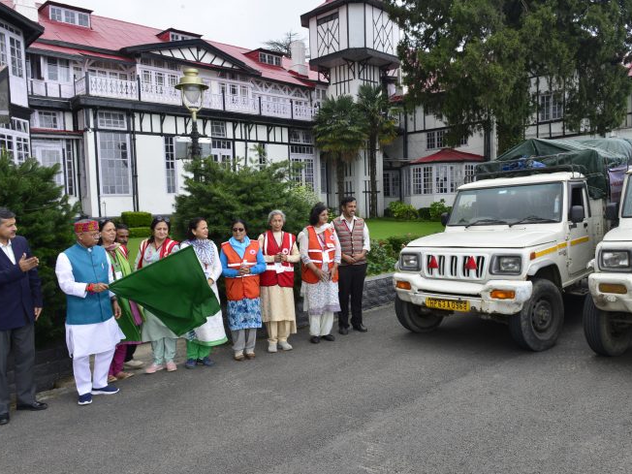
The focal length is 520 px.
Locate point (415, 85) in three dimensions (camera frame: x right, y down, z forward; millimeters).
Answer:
(4381, -6662, 22586)

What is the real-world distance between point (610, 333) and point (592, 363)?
1.35ft

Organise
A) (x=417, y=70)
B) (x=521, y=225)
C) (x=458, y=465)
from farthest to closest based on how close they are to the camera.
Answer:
(x=417, y=70) → (x=521, y=225) → (x=458, y=465)

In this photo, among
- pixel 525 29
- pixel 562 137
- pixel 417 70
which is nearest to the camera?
pixel 525 29

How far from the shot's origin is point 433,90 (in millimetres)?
22298

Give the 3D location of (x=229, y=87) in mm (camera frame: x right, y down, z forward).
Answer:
(-4701, -8112, 28183)

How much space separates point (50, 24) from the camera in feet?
81.1

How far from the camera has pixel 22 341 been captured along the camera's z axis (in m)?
5.14

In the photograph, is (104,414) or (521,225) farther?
(521,225)

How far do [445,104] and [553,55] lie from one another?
4428 millimetres

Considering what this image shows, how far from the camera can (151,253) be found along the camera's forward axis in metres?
6.40

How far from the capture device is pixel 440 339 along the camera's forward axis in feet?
23.4

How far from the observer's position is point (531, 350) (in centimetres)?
623

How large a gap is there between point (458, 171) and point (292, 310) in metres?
26.1

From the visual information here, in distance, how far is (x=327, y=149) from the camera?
2904 cm

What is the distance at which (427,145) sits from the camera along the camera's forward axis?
33797mm

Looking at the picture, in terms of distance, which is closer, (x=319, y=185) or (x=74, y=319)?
(x=74, y=319)

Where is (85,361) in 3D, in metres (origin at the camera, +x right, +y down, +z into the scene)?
(-2.35, 1.27, 5.38)

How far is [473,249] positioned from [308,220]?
9.38ft

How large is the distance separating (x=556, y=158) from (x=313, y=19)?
25.7 m

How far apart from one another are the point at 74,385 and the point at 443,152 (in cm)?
2916

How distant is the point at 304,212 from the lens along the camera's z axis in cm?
837

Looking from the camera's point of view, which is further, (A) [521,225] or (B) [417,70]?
(B) [417,70]
